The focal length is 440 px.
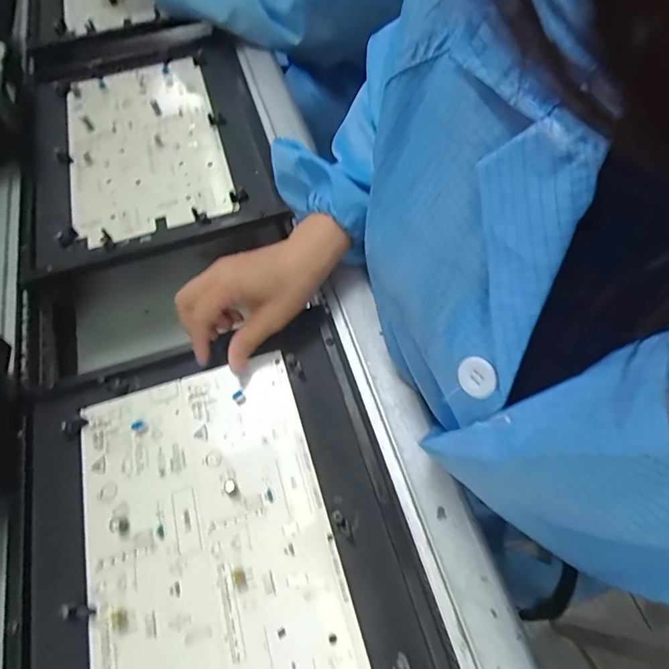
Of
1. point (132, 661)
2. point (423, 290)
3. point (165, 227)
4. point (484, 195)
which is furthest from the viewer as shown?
point (165, 227)

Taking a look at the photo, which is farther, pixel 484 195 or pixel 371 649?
pixel 371 649

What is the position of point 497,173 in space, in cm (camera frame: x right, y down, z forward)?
(6.9, -6.8, 18.8)

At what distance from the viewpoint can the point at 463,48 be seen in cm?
20.2

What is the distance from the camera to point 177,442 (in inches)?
13.97

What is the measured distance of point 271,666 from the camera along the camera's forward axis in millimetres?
285

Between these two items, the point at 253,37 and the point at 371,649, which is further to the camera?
the point at 253,37

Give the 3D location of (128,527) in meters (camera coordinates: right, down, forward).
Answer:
(-0.152, 0.142, 0.325)

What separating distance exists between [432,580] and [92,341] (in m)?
0.440

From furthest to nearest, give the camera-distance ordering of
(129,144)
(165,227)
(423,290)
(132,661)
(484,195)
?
(129,144)
(165,227)
(132,661)
(423,290)
(484,195)

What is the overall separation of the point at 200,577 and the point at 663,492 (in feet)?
0.931

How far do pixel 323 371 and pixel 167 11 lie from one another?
1.881ft

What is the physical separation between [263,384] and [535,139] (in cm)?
27.5

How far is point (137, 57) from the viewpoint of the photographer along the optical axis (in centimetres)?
62.2

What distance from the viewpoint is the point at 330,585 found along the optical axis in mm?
305

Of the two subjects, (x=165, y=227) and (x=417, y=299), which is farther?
(x=165, y=227)

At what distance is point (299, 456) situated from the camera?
349 mm

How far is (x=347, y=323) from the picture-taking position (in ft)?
1.299

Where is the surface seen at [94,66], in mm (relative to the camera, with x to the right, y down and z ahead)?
(-313, -349, 577)

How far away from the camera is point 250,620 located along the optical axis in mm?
297

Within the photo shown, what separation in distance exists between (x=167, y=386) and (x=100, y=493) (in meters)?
0.094

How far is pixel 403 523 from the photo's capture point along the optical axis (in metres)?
0.321

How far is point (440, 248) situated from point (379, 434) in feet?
0.578
